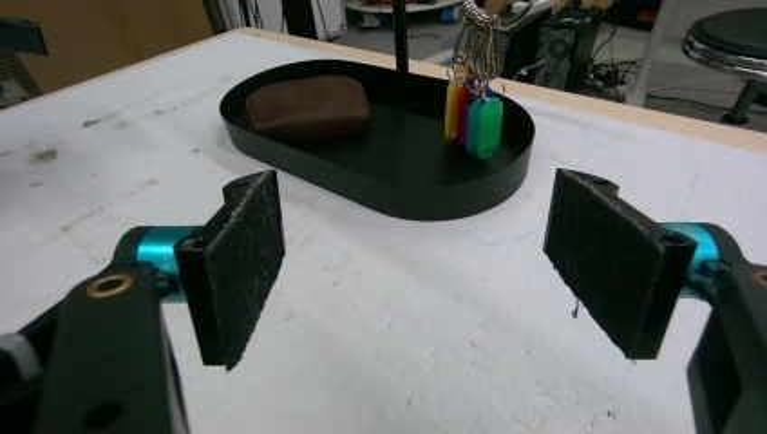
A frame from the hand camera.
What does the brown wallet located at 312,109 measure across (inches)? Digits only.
4.0

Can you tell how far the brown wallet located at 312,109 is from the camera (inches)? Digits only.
13.4

